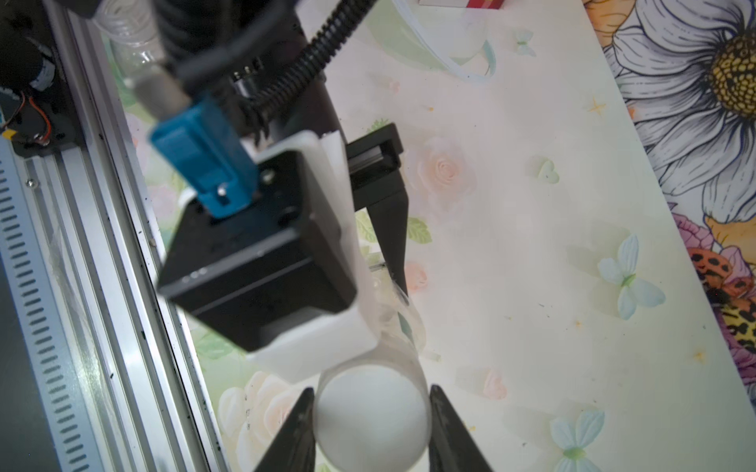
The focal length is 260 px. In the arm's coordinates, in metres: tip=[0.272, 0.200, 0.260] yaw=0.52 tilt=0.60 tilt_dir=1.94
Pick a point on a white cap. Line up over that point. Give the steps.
White cap: pixel (367, 417)
Spot straight below the gripper: (372, 397)
Offset right in the image ≈ -0.004 m
Offset up in the image ≈ 0.000 m
Image right, in the arm's axes = (cos(yaw), sin(yaw)) = (cos(0.52), sin(0.52)) = (0.868, 0.497)
Image up, in the arm's axes = (-sin(yaw), cos(yaw)) = (-0.497, 0.868)
Move = offset right × image right + offset up × image up = -0.004 × (0.868, 0.497) + 0.000 × (-0.497, 0.868) = (-0.003, -0.002) m
New position = tip + move = (0.272, 0.200) + (-0.003, -0.002) = (0.269, 0.198) m
Length of the move = √((-0.003)² + (-0.002)²) = 0.004 m
Lined up before moving (within 0.02 m)? 0.004 < 0.02, so yes
